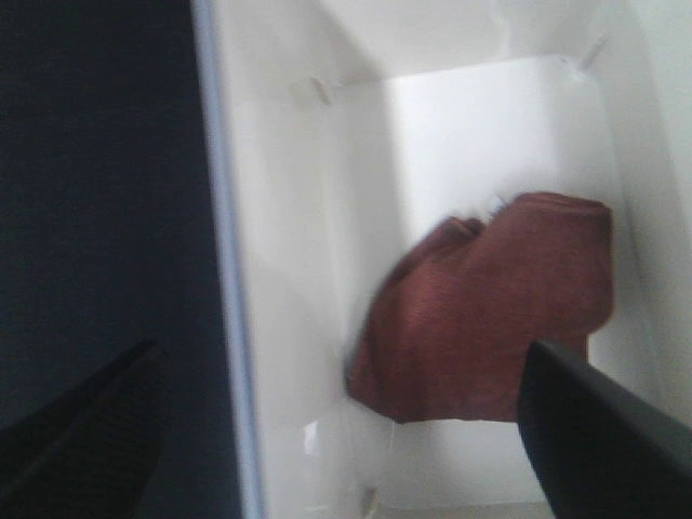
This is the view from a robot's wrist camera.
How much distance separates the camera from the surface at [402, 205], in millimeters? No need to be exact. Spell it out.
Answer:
Four hundred seventeen millimetres.
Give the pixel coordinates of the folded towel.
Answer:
[493, 307]
